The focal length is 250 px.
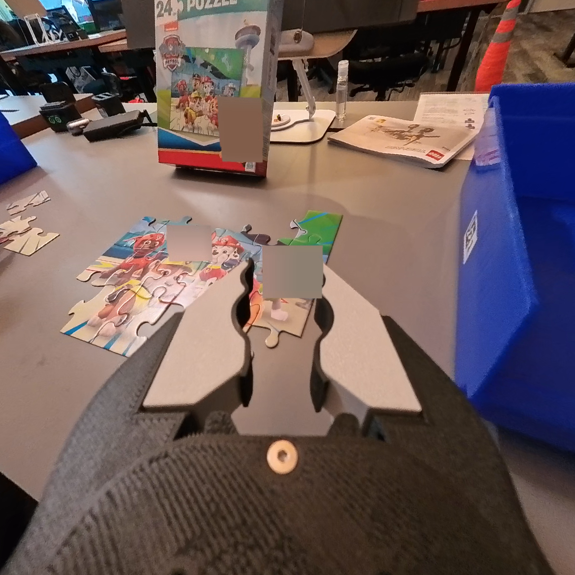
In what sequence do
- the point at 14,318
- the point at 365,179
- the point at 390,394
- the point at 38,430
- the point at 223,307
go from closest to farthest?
the point at 390,394 → the point at 223,307 → the point at 38,430 → the point at 14,318 → the point at 365,179

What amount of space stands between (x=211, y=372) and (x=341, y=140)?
0.46 meters

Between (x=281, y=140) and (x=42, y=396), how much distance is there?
475 millimetres

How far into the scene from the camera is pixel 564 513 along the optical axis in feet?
0.43

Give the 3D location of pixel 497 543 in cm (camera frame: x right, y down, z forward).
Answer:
(3.4, 4.1, 4.1)

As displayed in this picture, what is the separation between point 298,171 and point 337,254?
0.20m

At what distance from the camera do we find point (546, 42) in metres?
3.31

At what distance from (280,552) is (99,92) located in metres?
3.46

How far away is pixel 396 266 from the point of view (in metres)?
0.25

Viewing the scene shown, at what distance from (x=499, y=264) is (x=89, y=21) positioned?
222.90 inches

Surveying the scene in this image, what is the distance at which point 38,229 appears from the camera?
1.155 feet

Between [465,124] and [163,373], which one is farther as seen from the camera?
[465,124]

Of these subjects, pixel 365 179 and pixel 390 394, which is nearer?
pixel 390 394

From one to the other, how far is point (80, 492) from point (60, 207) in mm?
494

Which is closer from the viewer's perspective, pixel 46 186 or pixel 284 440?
pixel 284 440

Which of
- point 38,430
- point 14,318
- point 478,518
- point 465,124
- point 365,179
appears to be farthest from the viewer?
point 465,124

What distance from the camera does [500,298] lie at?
12.1 cm

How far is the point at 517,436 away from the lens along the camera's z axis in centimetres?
15.2

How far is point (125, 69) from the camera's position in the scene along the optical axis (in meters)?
2.26

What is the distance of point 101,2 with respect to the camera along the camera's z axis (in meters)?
2.20

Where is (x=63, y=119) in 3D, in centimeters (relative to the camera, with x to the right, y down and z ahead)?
(-57.0, -43.0, 62.5)

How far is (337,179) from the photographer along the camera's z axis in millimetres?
359

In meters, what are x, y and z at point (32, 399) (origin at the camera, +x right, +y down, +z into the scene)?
(-0.200, 0.088, 0.194)
